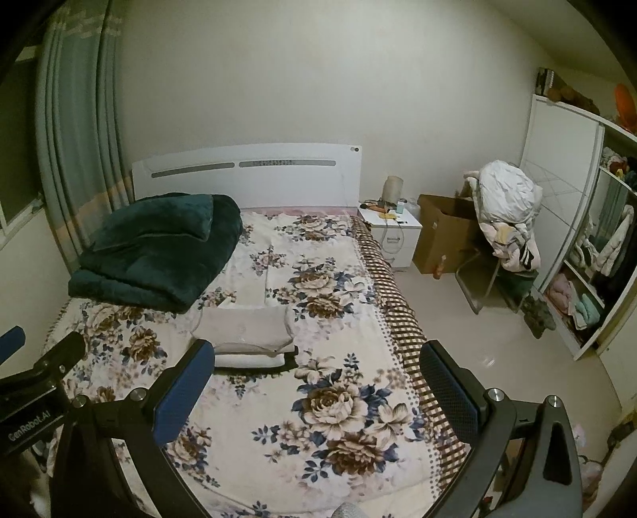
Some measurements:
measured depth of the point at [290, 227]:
4.9 feet
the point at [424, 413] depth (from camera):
2.0 feet
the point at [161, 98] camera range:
3.8 feet
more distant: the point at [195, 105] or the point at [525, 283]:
The point at [525, 283]
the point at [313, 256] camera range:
4.1 feet
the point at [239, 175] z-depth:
5.2 feet
